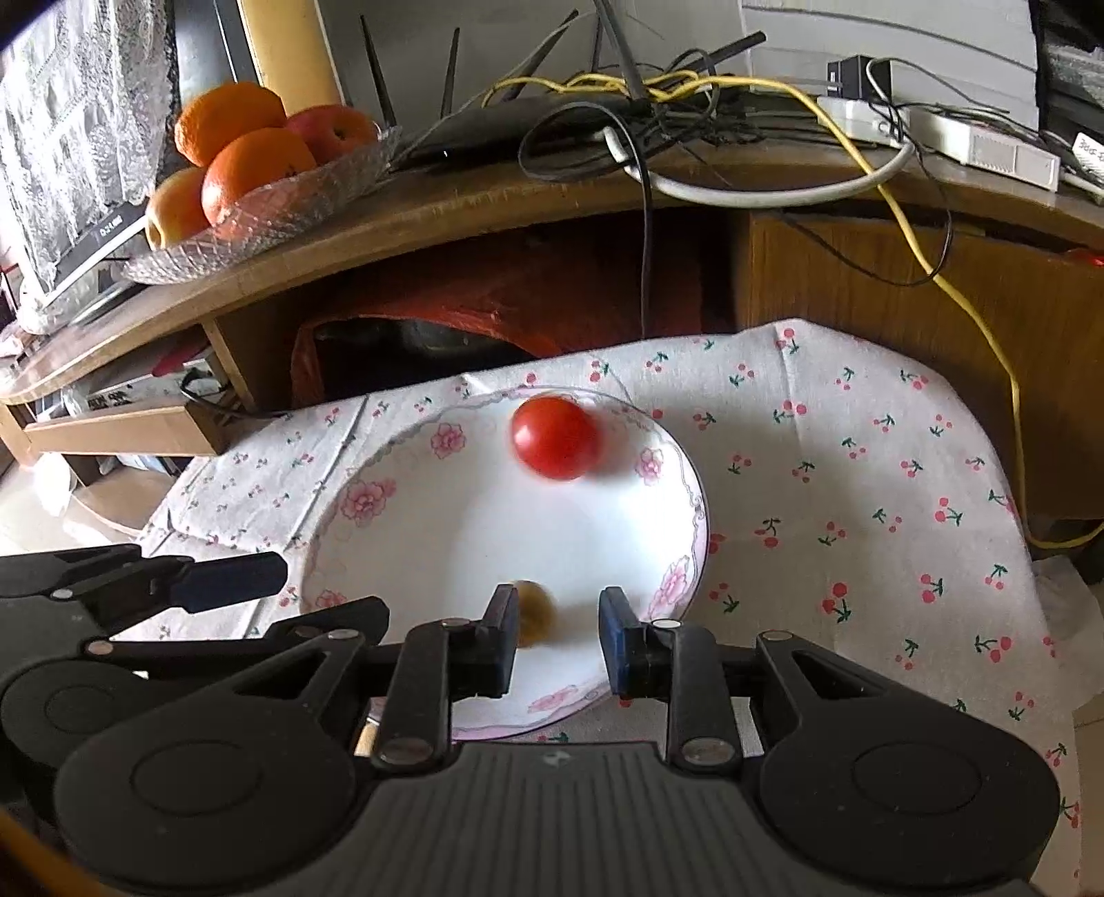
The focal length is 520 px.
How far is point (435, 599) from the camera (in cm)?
22.7
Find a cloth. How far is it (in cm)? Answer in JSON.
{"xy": [864, 528], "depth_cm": 20.1}
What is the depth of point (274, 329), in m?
0.391
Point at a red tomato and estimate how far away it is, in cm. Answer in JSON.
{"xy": [557, 440], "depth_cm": 23.0}
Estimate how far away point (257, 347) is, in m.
0.380
